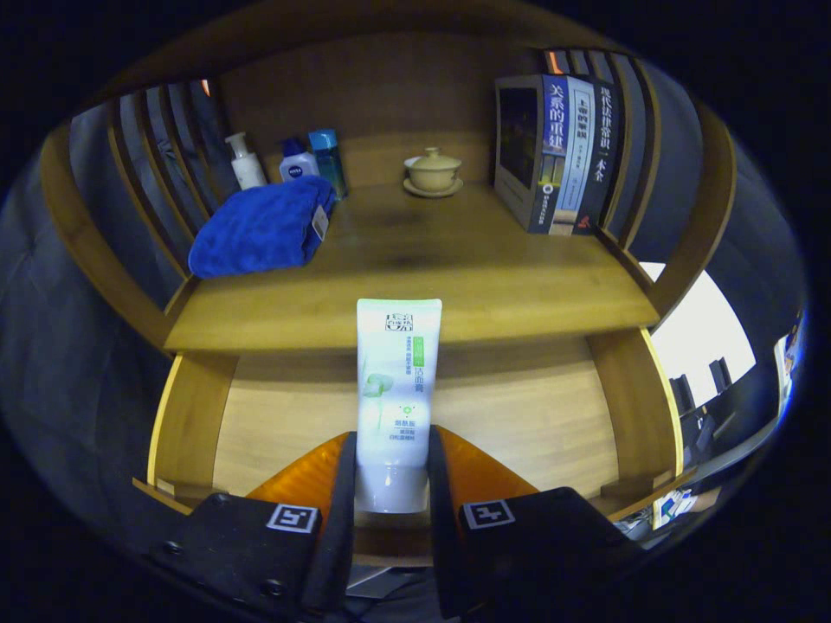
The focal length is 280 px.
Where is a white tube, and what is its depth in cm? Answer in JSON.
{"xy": [396, 389], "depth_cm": 12.7}
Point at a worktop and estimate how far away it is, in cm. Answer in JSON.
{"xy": [436, 260], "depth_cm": 29.4}
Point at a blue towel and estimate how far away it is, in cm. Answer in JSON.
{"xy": [260, 227], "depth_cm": 29.0}
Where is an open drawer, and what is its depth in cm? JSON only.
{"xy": [523, 415], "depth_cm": 29.4}
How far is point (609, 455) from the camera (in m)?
0.234
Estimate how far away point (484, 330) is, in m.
0.227
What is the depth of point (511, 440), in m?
0.277
